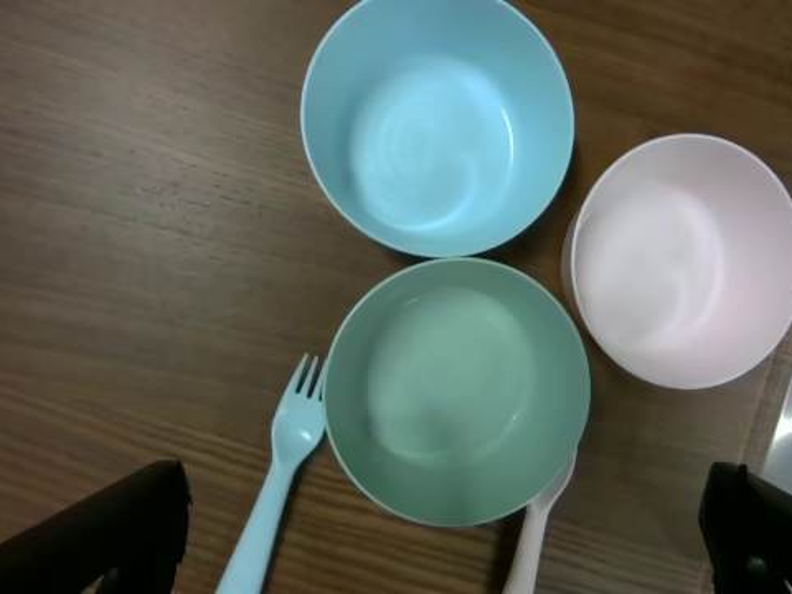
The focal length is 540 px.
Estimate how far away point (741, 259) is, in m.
0.285
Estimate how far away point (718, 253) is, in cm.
29.5
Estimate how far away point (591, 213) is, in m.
0.286
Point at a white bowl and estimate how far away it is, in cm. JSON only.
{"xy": [683, 263], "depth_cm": 29.5}
